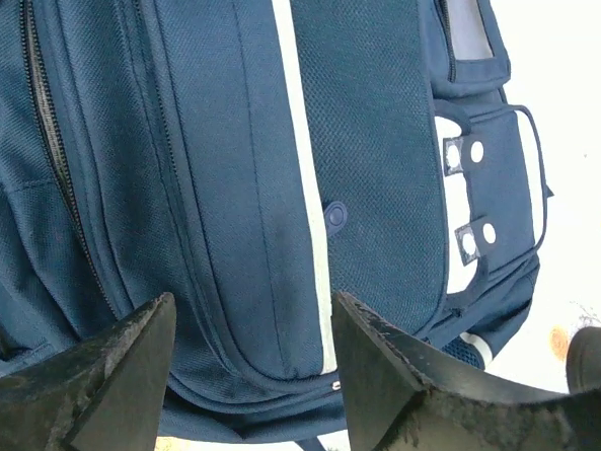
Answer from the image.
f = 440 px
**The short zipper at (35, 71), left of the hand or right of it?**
Left

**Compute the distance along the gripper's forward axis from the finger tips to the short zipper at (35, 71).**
74 mm

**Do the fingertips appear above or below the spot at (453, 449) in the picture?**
Above

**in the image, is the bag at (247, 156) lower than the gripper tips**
No

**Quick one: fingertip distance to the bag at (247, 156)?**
63 mm

